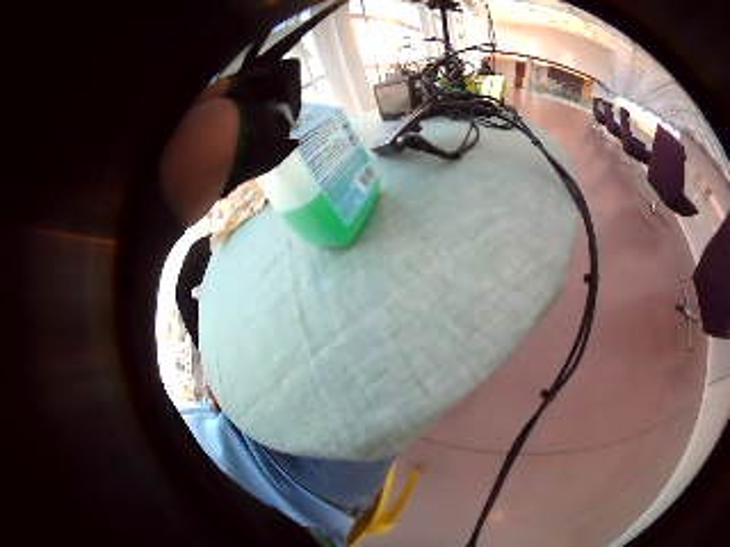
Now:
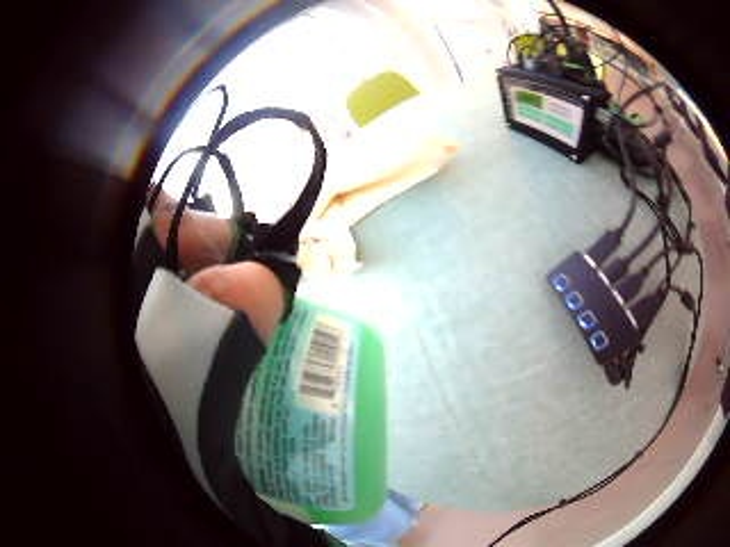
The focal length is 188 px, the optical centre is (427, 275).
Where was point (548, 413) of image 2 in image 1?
[385, 185]
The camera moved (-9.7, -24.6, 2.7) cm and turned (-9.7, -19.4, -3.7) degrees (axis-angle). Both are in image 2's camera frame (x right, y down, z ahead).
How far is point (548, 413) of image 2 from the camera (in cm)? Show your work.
In image 1: (385, 185)
Lens distortion: too large to triangulate
Depth ~ 12.1 cm
